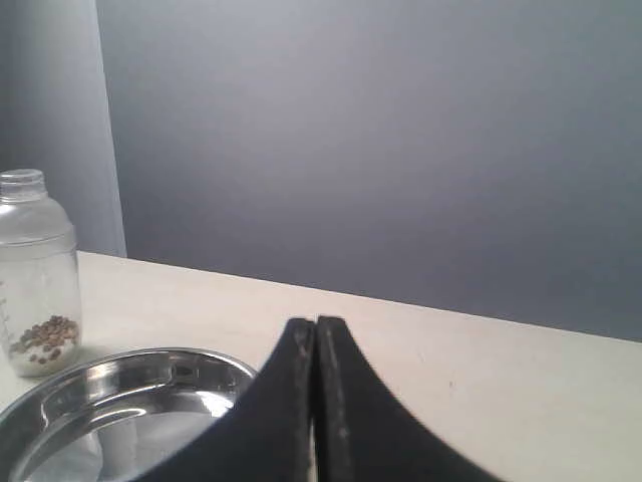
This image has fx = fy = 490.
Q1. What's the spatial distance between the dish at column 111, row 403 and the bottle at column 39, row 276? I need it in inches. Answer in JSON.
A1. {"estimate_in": 5.0}

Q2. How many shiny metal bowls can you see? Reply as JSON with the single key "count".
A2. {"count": 1}

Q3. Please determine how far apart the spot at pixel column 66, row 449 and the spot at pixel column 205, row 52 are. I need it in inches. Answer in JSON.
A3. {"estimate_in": 24.5}

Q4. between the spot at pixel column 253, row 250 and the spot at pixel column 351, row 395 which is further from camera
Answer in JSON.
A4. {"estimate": "spot at pixel column 253, row 250"}

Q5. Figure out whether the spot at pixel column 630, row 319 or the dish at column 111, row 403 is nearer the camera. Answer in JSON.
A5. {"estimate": "dish at column 111, row 403"}

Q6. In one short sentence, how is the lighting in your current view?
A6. The scene is lit well enough to see clearly, with a bright tabletop and a darker grey background.

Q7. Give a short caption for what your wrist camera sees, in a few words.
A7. Metal bowl and jar on a table

